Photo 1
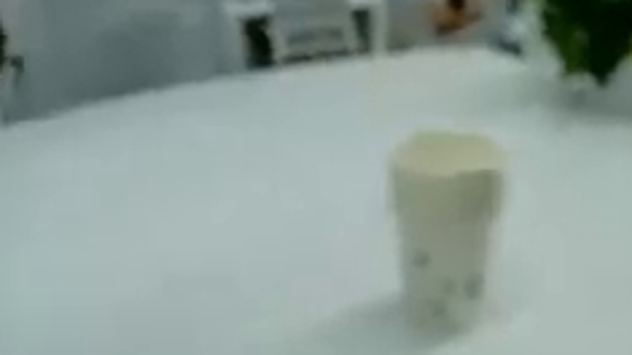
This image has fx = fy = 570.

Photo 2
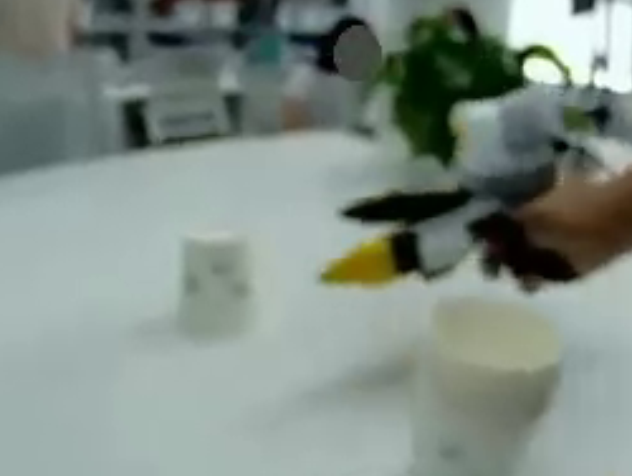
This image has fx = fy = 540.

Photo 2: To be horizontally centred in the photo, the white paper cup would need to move right.
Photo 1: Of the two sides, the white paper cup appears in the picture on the right.
